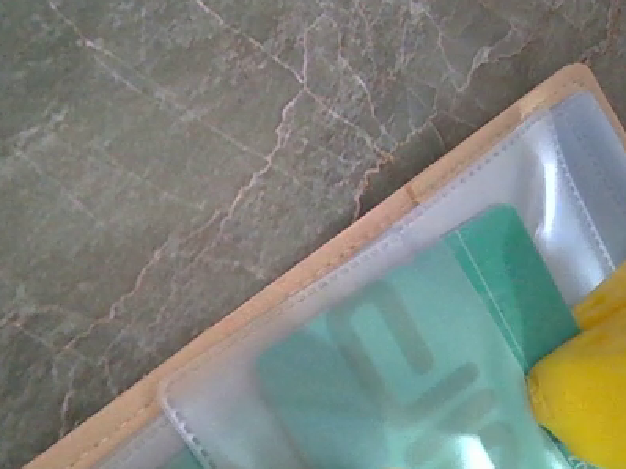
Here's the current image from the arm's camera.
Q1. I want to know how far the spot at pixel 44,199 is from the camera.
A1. ~9.3 centimeters

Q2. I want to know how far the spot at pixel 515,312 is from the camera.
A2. ~11.0 centimeters

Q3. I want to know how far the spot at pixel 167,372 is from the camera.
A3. ~9.3 centimeters

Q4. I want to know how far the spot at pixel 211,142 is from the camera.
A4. ~10.5 centimeters

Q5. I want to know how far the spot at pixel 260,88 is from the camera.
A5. ~11.1 centimeters

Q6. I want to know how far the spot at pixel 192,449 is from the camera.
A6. ~9.0 centimeters

